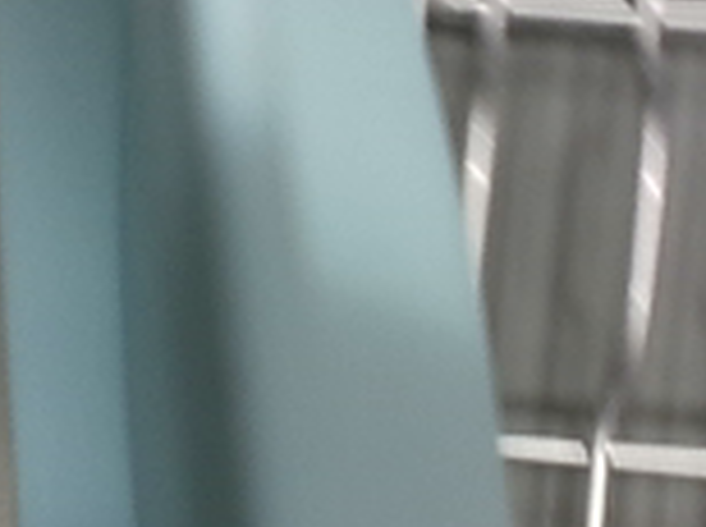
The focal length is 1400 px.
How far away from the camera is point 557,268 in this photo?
29.9cm

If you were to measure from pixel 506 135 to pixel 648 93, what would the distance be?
0.031 meters

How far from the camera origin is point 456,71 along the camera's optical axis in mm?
295

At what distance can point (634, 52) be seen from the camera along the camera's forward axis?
294mm

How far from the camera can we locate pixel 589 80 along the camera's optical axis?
0.296m

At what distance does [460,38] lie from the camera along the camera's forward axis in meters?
0.292

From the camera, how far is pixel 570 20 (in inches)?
11.31

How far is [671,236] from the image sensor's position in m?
0.297

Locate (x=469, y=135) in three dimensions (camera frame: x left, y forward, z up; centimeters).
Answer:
(-2.5, 29.8, 2.7)

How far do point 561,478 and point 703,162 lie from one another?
0.242ft

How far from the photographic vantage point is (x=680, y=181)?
296 millimetres

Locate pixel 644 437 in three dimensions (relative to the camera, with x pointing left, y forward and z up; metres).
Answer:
(-0.062, 0.300, -0.037)

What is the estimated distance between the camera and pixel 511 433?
0.302 meters

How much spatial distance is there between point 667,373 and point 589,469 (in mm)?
26

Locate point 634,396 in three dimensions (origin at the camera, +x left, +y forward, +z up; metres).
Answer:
(-0.060, 0.299, -0.028)
